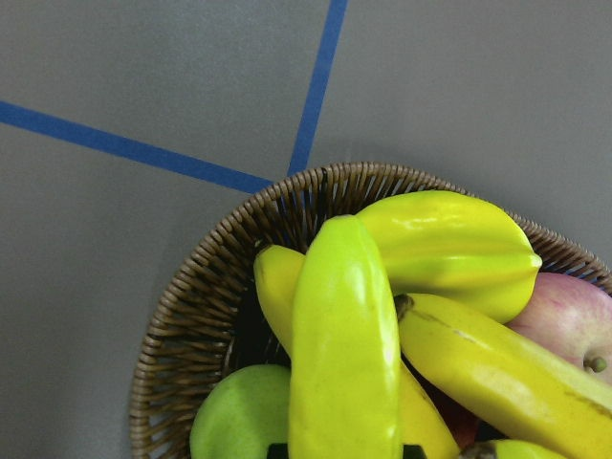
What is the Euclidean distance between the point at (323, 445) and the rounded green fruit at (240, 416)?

About 73 mm.

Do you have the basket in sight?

Yes.

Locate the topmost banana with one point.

(344, 334)

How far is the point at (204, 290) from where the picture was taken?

About 208 mm.

